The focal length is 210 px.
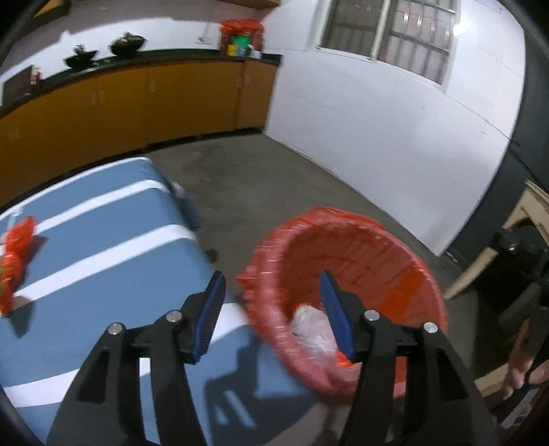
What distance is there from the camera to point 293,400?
129mm

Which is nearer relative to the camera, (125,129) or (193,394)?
(193,394)

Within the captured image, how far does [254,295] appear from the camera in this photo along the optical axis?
0.732 ft

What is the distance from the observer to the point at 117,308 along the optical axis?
0.507 ft

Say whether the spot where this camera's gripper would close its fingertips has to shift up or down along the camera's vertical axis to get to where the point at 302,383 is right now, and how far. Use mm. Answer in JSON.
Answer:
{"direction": "down", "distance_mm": 104}

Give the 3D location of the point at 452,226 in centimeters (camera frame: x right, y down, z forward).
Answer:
(113.1, 1.5, 98.0)

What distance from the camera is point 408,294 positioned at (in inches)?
11.68

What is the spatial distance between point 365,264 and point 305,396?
0.28 meters

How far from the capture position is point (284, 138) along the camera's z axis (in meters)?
1.86

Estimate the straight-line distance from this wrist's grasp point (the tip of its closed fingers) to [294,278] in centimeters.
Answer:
22.2

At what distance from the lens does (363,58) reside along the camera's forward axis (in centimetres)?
104.2

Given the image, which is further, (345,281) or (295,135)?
(295,135)

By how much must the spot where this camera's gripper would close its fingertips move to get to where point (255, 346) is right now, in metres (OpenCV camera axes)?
(-0.016, 0.075, 0.034)

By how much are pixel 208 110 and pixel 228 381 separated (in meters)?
1.81

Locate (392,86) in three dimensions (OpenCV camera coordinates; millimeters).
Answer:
(765, -883, 983)

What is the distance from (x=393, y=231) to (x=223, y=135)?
169.6cm

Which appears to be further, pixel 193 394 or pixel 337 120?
pixel 337 120

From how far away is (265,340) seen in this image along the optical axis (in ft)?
0.57

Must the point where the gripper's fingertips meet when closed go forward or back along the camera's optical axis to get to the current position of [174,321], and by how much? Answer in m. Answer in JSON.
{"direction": "back", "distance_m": 0.063}

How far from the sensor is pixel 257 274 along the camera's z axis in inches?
9.36

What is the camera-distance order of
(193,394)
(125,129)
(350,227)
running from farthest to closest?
(125,129), (350,227), (193,394)

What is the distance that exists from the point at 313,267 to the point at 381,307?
16.3 centimetres

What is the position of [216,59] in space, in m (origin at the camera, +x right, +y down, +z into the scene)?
(-0.448, -1.279, 1.223)

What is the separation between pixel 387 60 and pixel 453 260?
5.154 ft

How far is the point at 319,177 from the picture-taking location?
60.79 inches

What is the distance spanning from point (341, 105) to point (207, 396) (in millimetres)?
1666

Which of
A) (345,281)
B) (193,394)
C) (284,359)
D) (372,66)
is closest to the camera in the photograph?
(193,394)
